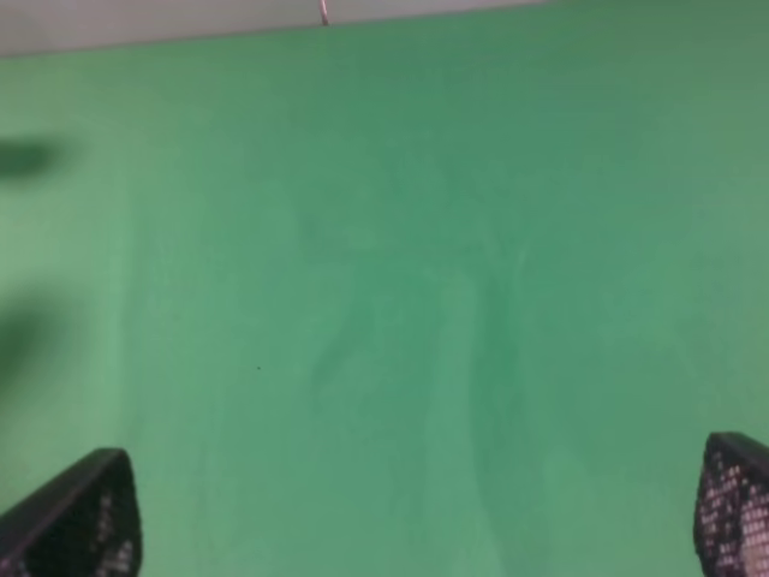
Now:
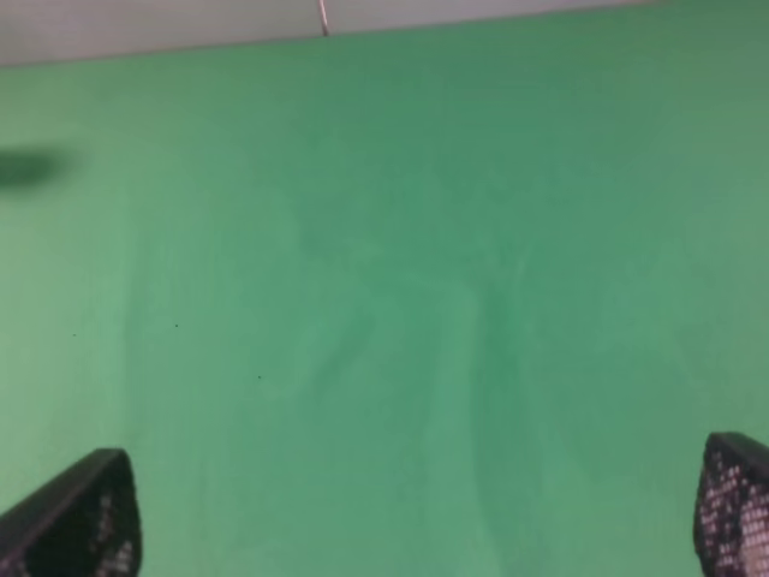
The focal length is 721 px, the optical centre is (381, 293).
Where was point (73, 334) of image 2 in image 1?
[71, 327]
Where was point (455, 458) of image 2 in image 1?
[454, 453]
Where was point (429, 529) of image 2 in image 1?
[427, 524]
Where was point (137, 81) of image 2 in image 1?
[135, 70]
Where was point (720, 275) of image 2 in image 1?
[721, 270]
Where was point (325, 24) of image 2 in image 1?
[324, 14]
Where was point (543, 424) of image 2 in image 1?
[542, 420]
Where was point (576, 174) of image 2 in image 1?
[577, 168]
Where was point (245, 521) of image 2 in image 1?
[243, 515]
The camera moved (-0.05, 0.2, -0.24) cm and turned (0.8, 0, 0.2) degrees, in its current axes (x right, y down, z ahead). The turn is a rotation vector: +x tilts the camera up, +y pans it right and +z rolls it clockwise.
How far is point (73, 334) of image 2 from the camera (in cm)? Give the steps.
In image 1: (71, 327)
Lens distortion: small
Without the rotation = (71, 327) rotated by (-0.8, 0, -0.2) degrees = (71, 338)
Disparity in y = 338 − 334 = 4 px, too small to triangulate
Estimated depth ≈ 47.0 cm
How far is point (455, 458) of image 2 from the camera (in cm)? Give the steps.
In image 1: (454, 453)
Lens distortion: small
Without the rotation = (454, 453) rotated by (-0.8, 0, -0.2) degrees = (455, 463)
Disparity in y = 463 − 458 = 5 px, too small to triangulate
Estimated depth ≈ 38.5 cm
